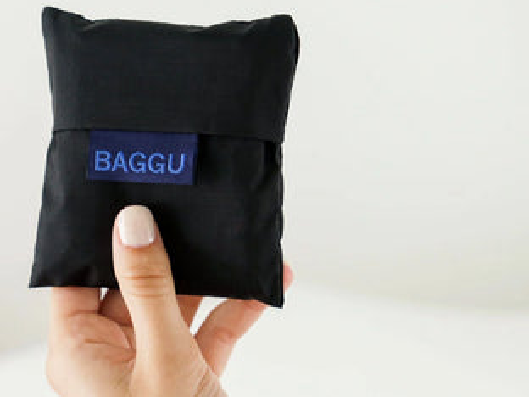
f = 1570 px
The spot at (111, 185) lies at roughly 749 millimeters from the camera.
Along the camera's viewing axis, the blue label tag at (143, 156) is 745 millimeters out.
The distance from the blue label tag at (143, 156) to the folded black pouch at (168, 150) is 13 millimeters.
The distance of the spot at (167, 379) from the spot at (183, 162) is about 106 millimeters.
The folded black pouch at (168, 150) appears at a camera distance of 742 millimeters.
The segment joining the spot at (111, 185) and the spot at (277, 27) has a length of 108 millimeters.
